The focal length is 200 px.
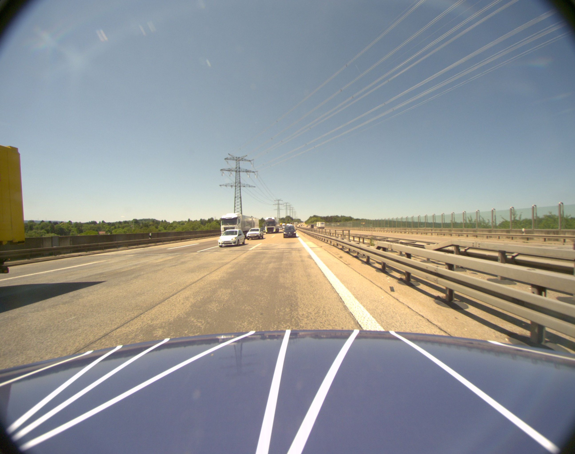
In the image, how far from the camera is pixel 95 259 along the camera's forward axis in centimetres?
1270

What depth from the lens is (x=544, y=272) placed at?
172 inches

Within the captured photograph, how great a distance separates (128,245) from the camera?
66.1ft

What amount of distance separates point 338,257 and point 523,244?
19.8 meters

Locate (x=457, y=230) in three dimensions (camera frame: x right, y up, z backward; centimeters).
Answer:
(2465, -18, -2940)

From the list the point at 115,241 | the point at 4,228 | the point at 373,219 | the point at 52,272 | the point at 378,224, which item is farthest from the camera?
the point at 373,219

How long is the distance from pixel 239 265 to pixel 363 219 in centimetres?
6573

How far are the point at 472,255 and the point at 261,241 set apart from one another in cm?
1919

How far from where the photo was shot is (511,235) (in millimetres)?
21233

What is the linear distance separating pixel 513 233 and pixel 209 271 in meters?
31.1

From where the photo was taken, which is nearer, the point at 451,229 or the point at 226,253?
the point at 226,253

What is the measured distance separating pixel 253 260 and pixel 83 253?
1473 cm

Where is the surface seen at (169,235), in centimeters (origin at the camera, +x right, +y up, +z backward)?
(-1593, -81, -2692)

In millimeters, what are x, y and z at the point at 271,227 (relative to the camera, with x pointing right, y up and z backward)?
(-4029, 370, -47415)

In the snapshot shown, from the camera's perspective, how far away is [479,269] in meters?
7.05

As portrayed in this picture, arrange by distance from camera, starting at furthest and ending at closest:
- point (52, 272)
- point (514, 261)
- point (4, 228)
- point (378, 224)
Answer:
point (378, 224)
point (52, 272)
point (4, 228)
point (514, 261)

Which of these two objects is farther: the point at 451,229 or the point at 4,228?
the point at 451,229

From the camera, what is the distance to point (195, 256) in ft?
41.5

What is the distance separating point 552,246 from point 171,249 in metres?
30.8

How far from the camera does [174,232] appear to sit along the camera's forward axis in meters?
28.2

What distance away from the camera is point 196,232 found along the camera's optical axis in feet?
113

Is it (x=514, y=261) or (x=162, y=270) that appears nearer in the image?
(x=514, y=261)

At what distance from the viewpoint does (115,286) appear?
630cm
